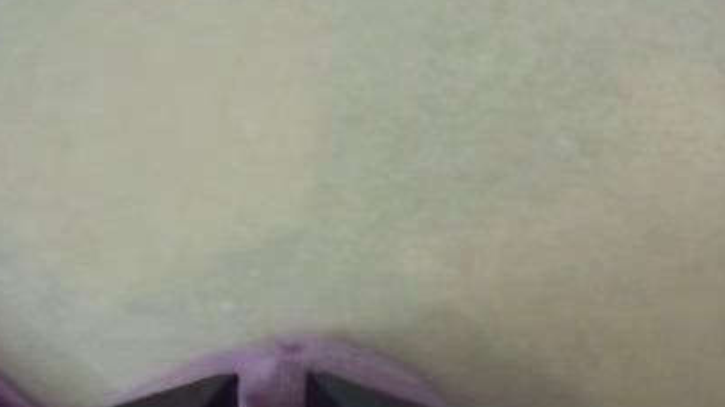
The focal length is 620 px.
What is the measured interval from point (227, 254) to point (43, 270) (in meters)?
0.06

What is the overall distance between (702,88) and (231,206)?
0.13 metres

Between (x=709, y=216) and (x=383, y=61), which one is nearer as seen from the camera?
(x=709, y=216)

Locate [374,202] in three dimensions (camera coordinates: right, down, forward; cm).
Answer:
(0.3, 0.0, 15.2)

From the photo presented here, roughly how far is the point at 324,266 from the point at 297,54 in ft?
0.20

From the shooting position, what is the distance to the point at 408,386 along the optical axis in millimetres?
133

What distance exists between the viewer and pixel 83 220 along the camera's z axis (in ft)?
0.53

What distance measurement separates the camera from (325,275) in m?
0.15

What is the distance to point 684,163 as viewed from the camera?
0.14 meters

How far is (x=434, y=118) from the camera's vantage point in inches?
6.19

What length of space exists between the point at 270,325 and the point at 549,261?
0.07 meters

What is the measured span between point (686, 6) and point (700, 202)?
0.202 ft

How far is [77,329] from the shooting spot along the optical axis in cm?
15.1

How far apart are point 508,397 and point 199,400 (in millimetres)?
80

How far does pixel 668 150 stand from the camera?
0.15m

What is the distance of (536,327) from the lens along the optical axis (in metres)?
0.14

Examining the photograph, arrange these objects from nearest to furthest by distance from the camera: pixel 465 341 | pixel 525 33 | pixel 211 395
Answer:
pixel 211 395
pixel 465 341
pixel 525 33

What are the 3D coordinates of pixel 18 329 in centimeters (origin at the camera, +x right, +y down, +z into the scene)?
(-9.7, 3.6, 15.3)

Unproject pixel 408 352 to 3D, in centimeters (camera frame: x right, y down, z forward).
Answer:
(1.1, 3.4, 13.9)

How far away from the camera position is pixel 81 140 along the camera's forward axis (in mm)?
171

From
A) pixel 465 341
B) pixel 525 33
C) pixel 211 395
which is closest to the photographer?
pixel 211 395

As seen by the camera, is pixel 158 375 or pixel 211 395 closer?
pixel 211 395
